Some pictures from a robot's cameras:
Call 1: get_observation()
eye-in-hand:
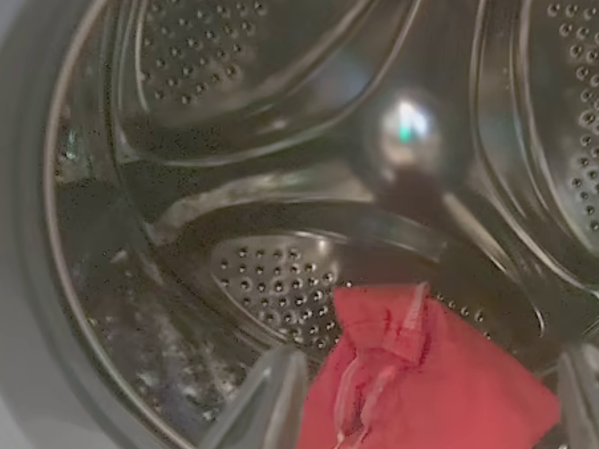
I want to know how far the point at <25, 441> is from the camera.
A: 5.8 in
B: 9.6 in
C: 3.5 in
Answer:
B
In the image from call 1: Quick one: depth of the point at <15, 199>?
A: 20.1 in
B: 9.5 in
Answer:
B
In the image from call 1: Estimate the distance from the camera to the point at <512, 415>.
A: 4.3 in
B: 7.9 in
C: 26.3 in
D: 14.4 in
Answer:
D
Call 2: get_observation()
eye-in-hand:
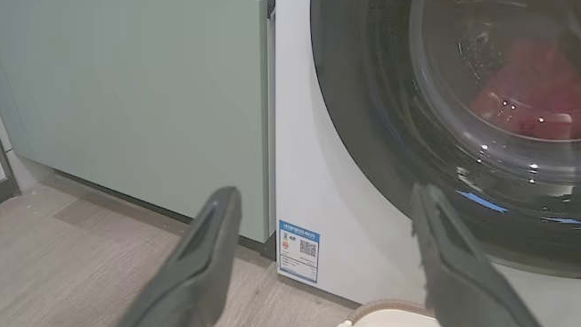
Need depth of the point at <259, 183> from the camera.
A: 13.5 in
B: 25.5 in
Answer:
B
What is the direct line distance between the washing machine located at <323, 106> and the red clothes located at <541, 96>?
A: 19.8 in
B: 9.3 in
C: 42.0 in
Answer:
B
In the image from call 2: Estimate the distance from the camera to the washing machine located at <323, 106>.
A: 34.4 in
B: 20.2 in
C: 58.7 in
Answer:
B
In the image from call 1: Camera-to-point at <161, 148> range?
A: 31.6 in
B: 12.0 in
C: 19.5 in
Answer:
C
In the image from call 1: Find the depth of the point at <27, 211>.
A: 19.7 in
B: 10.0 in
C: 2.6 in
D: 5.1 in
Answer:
B
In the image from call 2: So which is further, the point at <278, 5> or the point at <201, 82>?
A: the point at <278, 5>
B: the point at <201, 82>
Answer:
B
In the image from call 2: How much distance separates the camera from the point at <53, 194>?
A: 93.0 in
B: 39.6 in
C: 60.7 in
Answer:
B
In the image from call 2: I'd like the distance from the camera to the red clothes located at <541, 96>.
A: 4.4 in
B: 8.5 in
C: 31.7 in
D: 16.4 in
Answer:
D
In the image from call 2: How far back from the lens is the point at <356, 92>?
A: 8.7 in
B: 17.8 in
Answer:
B
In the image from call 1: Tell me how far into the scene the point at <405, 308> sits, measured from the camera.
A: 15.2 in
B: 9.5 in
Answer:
A
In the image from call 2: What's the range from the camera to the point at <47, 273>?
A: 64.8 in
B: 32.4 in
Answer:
B
